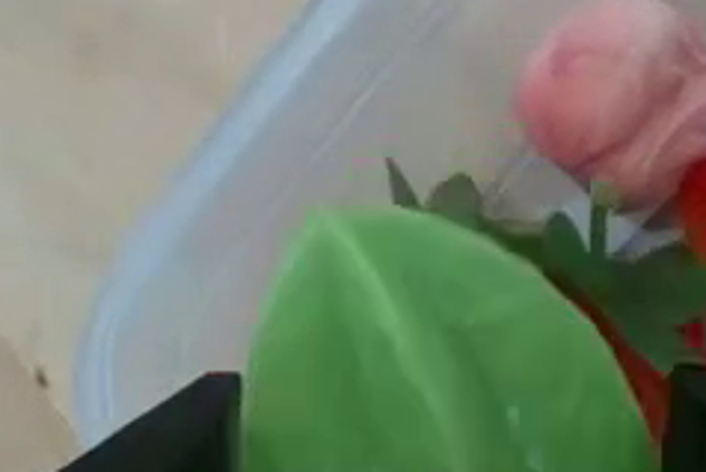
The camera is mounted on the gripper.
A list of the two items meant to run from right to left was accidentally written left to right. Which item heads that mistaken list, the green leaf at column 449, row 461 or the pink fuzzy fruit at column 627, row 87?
the green leaf

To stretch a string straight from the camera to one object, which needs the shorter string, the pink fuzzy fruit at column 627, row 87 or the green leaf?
the green leaf

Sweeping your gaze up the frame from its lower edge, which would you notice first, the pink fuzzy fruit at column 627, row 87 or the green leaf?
the green leaf

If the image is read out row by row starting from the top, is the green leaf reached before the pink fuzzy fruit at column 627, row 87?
no

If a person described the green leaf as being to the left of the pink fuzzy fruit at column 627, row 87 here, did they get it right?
yes

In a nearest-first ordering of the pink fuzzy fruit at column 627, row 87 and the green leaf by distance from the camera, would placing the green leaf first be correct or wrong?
correct

